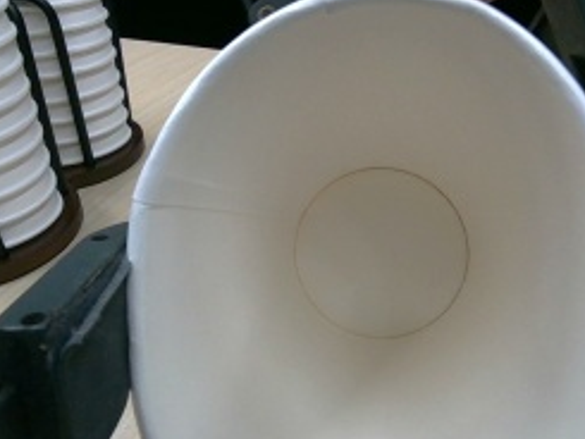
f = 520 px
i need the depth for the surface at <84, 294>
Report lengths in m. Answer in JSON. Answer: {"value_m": 0.072}
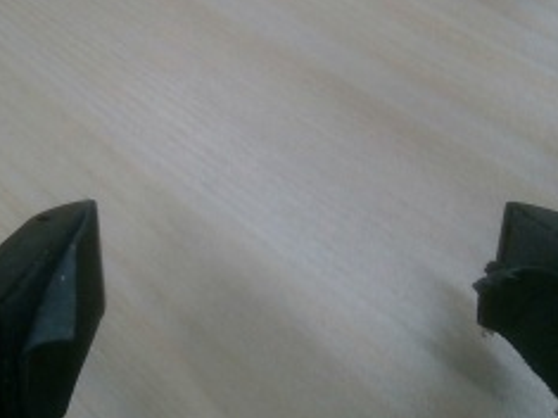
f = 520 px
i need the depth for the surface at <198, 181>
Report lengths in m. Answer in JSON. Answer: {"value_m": 0.143}
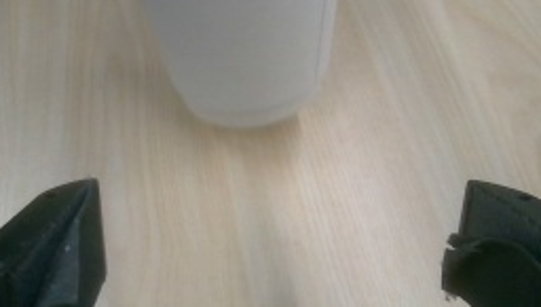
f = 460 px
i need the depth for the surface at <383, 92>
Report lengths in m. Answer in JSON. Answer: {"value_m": 0.224}
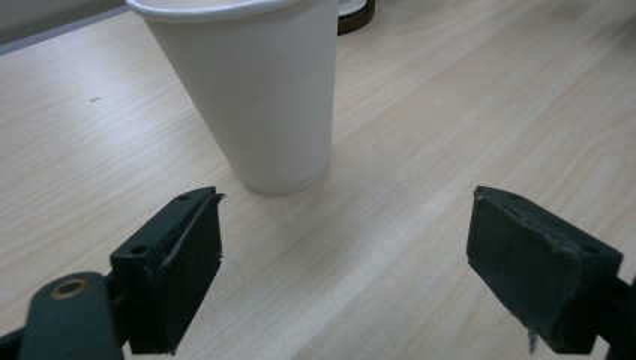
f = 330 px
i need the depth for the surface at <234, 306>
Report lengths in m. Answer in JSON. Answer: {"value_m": 0.150}
